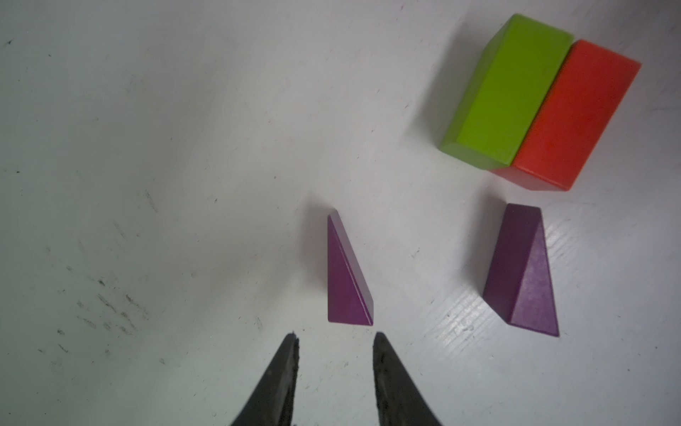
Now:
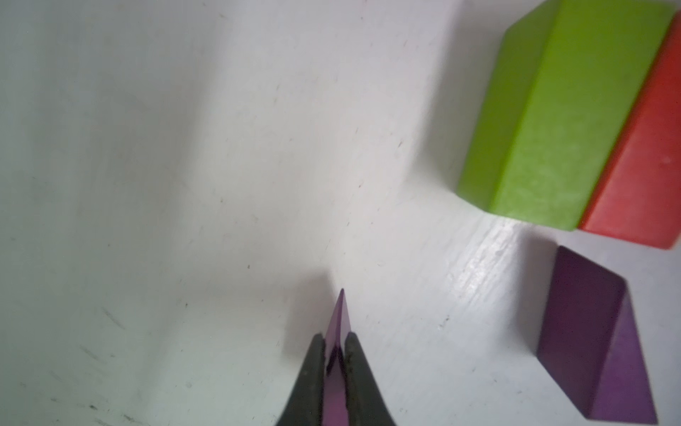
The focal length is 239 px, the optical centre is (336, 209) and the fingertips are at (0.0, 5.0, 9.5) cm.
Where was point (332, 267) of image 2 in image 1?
[339, 189]
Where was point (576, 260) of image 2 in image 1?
[515, 209]
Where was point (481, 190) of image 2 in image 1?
[453, 134]
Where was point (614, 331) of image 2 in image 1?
[532, 250]
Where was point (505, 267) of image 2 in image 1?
[466, 216]
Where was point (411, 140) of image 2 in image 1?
[415, 105]
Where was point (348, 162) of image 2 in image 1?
[368, 111]
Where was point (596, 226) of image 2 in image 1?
[522, 164]
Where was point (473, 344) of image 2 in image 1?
[434, 277]
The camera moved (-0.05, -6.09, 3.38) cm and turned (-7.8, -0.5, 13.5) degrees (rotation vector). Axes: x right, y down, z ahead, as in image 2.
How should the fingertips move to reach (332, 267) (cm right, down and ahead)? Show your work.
Match in image 1: (339, 189)
Lens distortion: small
Corrected for the turn = (339, 189) rotated by (7.8, 0.5, -13.5) degrees = (332, 156)
Parallax in y = 156 - 267 = -111 px
Pixels from centre = 156 - 209 = -53 px
Depth = (focal length * move down - pixels from centre * move ahead) / parallax = (239 * (-6.09) - (-53) * 3.38) / (-111) = (-1455.51 - (-179.14)) / (-111) = -1276.37 / (-111) = 11.5 cm
Right of the camera: about -0.2 cm
Down from the camera: about 2.6 cm
Offset = (right, down, depth) - fingertips = (-0.2, 2.6, 11.5) - (0.0, 5.0, 9.5) = (-0.2, -2.4, 2.0) cm
Would closing now pinch that exact spot? no
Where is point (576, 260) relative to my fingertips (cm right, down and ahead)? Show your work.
Match in image 1: (515, 209)
Lens distortion: small
Corrected for the turn = (515, 209) rotated by (7.8, 0.5, -13.5) degrees = (513, 133)
Parallax in y = 133 - 260 = -127 px
Pixels from centre = 133 - 209 = -76 px
Depth = (focal length * move down - pixels from centre * move ahead) / parallax = (239 * (-6.09) - (-76) * 3.38) / (-127) = (-1455.51 - (-256.88)) / (-127) = -1198.63 / (-127) = 9.4 cm
Right of the camera = (x - centre x) * depth / focal length = (576 - 336) * 9.4 / 239 = 9.4 cm
Down from the camera = (y - centre y) * depth / focal length = (260 - 209) * 9.4 / 239 = 2.0 cm
Offset = (right, down, depth) - fingertips = (9.4, 2.0, 9.4) - (0.0, 5.0, 9.5) = (9.4, -3.0, -0.1) cm
Would closing now pinch that exact spot? no
